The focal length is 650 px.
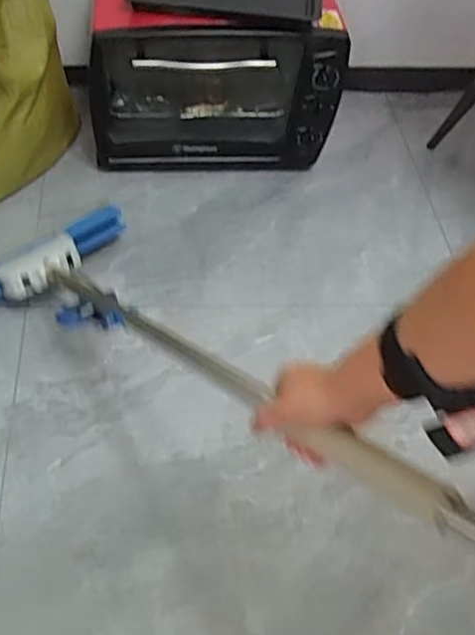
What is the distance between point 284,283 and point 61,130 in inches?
20.93

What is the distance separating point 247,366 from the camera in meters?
1.082

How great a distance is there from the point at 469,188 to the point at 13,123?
0.908 meters

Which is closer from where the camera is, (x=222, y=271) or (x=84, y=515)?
(x=84, y=515)

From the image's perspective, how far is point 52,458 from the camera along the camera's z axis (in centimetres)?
92.6

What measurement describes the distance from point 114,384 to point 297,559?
366 mm

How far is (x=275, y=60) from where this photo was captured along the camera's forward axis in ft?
3.616

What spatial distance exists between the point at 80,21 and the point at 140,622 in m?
1.095

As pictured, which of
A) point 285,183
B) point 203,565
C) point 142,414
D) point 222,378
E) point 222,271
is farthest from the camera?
point 285,183

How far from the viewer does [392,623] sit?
87.0 centimetres

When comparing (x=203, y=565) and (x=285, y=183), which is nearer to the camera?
(x=203, y=565)

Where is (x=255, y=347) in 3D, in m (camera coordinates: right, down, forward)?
(0.028, 0.049, 1.098)

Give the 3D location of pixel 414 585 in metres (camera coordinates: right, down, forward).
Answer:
(0.226, 0.347, 0.897)

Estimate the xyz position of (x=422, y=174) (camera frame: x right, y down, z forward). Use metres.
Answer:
(0.383, -0.302, 1.402)

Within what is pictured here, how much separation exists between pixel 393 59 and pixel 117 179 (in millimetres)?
684

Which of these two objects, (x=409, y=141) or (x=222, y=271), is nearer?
(x=222, y=271)

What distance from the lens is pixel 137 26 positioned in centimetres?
103.4

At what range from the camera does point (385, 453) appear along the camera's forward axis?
1.747ft

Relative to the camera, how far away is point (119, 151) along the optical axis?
1.236 meters

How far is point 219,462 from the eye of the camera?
947 mm

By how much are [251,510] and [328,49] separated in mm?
773

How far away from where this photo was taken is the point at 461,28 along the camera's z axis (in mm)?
1440

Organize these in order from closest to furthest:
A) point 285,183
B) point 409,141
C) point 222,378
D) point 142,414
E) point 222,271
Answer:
point 222,378 < point 142,414 < point 222,271 < point 285,183 < point 409,141
